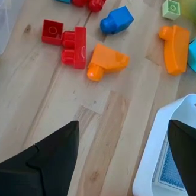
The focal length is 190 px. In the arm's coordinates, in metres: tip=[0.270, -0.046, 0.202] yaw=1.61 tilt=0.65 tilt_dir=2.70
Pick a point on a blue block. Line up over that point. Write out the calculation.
Blue block: at (115, 20)
Spot straight below the gripper: (70, 133)
Offset right in the picture ≈ 0.070 m
Offset up in the picture ≈ 0.198 m
Picture right, in the arm's axes = (cos(yaw), sin(yaw)) = (cos(1.61), sin(1.61)) = (-0.039, 0.999)
Picture up, in the arm's axes = (-sin(yaw), cos(yaw)) = (-0.999, -0.039)
Move = offset right × picture right + offset up × picture up = 0.070 × (-0.039, 0.999) + 0.198 × (-0.999, -0.039) = (-0.201, 0.062) m
New position = tip + move = (0.270, -0.046) + (-0.201, 0.062) = (0.069, 0.016) m
Length of the move = √((-0.201)² + 0.062²) = 0.210 m
Lined up before the move (within 0.02 m)? 0.210 ≥ 0.02, so no
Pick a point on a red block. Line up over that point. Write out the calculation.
Red block: at (74, 47)
Spot straight below the gripper: (70, 133)
Offset right in the picture ≈ -0.001 m
Offset up in the picture ≈ 0.142 m
Picture right, in the arm's axes = (cos(yaw), sin(yaw)) = (cos(1.61), sin(1.61)) = (-0.039, 0.999)
Picture up, in the arm's axes = (-sin(yaw), cos(yaw)) = (-0.999, -0.039)
Move = offset right × picture right + offset up × picture up = -0.001 × (-0.039, 0.999) + 0.142 × (-0.999, -0.039) = (-0.142, -0.007) m
New position = tip + move = (0.270, -0.046) + (-0.142, -0.007) = (0.128, -0.053) m
Length of the move = √((-0.142)² + (-0.007)²) = 0.142 m
Lined up before the move (within 0.02 m)? 0.142 ≥ 0.02, so no
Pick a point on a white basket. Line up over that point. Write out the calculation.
White basket: at (188, 111)
Spot straight below the gripper: (70, 133)
Offset right in the picture ≈ 0.211 m
Offset up in the picture ≈ 0.038 m
Picture right, in the arm's axes = (cos(yaw), sin(yaw)) = (cos(1.61), sin(1.61)) = (-0.039, 0.999)
Picture up, in the arm's axes = (-sin(yaw), cos(yaw)) = (-0.999, -0.039)
Move = offset right × picture right + offset up × picture up = 0.211 × (-0.039, 0.999) + 0.038 × (-0.999, -0.039) = (-0.046, 0.209) m
New position = tip + move = (0.270, -0.046) + (-0.046, 0.209) = (0.224, 0.163) m
Length of the move = √((-0.046)² + 0.209²) = 0.214 m
Lined up before the move (within 0.02 m)? 0.214 ≥ 0.02, so no
